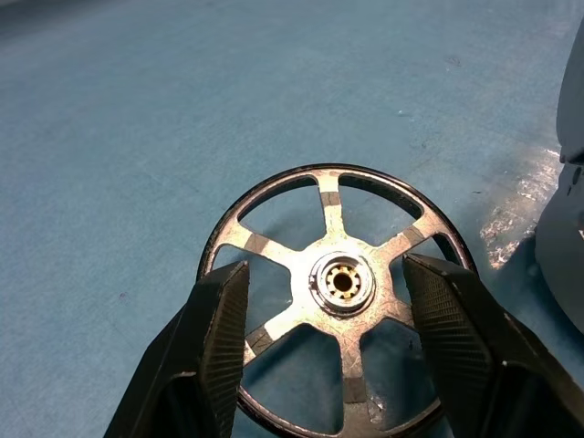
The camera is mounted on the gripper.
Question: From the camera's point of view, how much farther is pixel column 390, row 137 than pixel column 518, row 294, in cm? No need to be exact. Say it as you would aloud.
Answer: six centimetres

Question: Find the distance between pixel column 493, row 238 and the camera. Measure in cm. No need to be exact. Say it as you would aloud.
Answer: fifteen centimetres

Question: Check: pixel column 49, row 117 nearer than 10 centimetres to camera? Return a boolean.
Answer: false

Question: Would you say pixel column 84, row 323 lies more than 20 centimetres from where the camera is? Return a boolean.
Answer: false

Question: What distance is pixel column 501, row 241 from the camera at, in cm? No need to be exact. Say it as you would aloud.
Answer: fifteen centimetres

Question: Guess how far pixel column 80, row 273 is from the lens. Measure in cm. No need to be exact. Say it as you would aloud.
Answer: fifteen centimetres

